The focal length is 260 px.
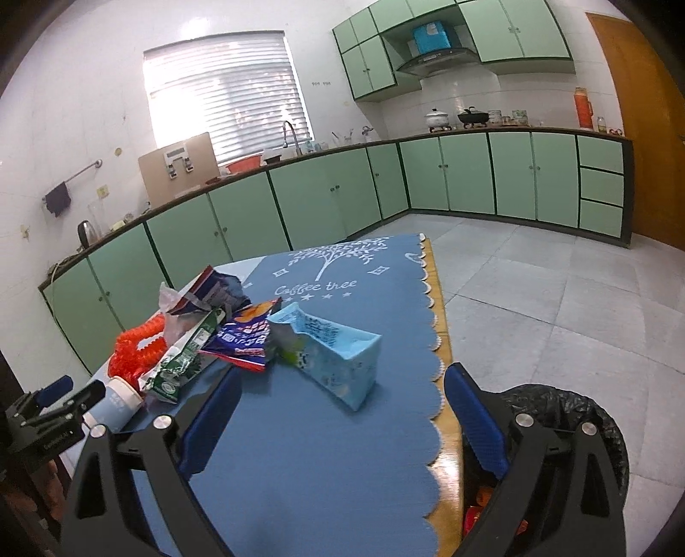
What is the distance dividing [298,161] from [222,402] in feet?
6.334

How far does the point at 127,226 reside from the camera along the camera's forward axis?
3.716ft

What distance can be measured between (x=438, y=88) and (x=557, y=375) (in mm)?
2809

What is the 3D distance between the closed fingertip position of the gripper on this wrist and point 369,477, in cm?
8.2

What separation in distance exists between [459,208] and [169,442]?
2.481 metres

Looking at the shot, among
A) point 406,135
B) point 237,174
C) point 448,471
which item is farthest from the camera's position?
point 406,135

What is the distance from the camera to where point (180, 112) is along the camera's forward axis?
147.8 cm

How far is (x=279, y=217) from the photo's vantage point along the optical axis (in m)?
1.765

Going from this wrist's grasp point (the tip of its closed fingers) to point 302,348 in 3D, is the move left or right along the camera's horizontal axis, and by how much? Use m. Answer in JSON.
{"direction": "left", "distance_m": 0.037}

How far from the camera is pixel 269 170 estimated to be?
1.621 meters

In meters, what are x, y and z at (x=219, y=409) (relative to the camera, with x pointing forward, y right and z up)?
(0.087, -0.048, -0.046)

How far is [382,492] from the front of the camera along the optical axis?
0.407 feet

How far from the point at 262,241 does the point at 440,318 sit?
1.640 m

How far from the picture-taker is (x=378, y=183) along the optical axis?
224.1cm

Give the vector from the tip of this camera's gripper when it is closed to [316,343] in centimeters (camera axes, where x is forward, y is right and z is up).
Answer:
(6.9, -2.1, -0.3)

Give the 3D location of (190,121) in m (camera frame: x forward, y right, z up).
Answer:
(1.570, -1.262, 1.415)

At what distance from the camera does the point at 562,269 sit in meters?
1.082

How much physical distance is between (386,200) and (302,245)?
3.175 feet

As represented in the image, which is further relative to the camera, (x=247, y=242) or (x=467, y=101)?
(x=467, y=101)

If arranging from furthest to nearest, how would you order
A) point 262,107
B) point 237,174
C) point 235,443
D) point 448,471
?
point 262,107, point 237,174, point 235,443, point 448,471

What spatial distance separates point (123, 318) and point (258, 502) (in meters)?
1.718

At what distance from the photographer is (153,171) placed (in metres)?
1.303

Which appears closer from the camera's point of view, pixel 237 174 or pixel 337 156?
pixel 237 174

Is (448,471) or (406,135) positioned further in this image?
(406,135)

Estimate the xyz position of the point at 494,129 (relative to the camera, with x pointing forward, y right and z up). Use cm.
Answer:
(148.7, 116.5, 124.7)

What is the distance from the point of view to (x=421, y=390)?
18.9 centimetres

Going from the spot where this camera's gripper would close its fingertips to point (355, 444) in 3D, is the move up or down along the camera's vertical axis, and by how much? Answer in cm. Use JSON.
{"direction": "down", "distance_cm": 6.9}
